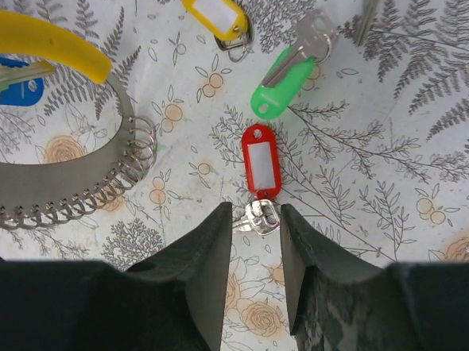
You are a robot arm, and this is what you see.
If a bug swapped left and right in a detector, which object would it wrongly call the right one, the blue-tagged key at [21, 84] or the red-tagged key at [258, 139]? Return JSON.
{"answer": "the blue-tagged key"}
If this photo were mirrored side-to-side, on which side of centre would the blue-tagged key at [21, 84] be: right or left? Return JSON.
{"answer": "right"}
